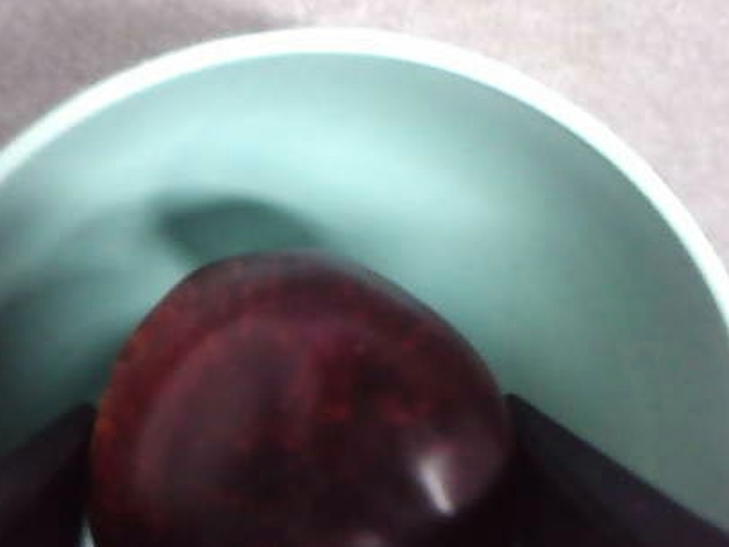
the dark maroon plum @ x=302, y=456 camera range (centimeters) = 10.1
the mint-green bowl @ x=306, y=120 distance from the surface at x=251, y=385 (centimeters) = 4.7
more distant of the surface at x=251, y=385 / the surface at x=594, y=260 = surface at x=594, y=260
